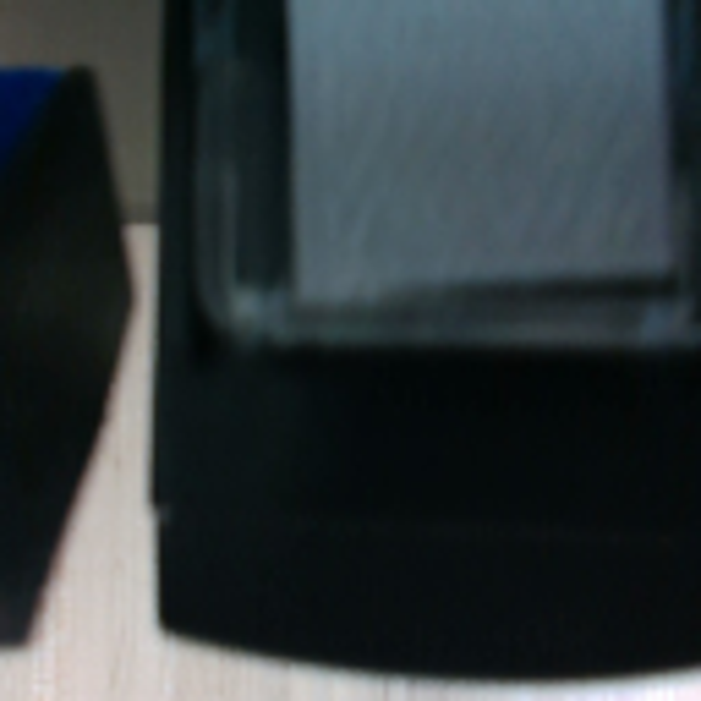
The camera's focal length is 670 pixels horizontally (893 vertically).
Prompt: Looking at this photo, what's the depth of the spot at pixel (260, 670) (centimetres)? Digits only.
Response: 18.4

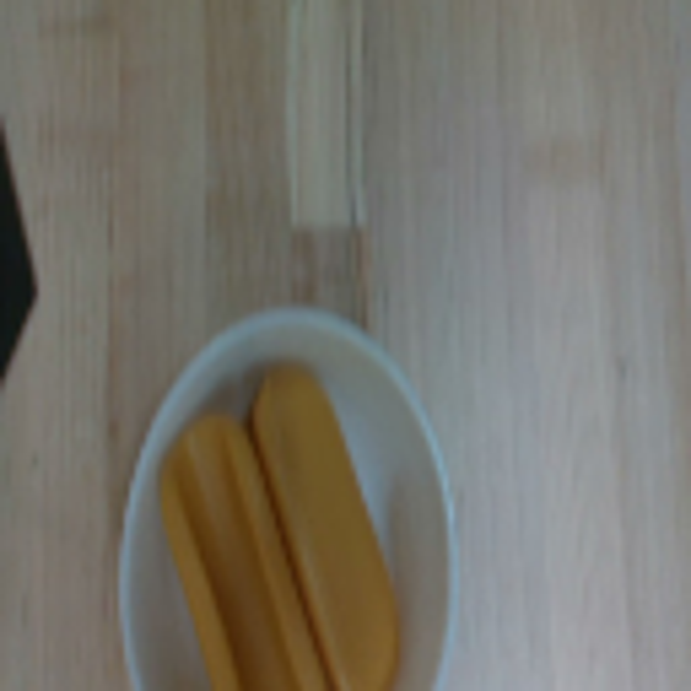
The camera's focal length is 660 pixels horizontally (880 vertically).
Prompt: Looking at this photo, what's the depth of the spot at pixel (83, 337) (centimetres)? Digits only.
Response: 32.5

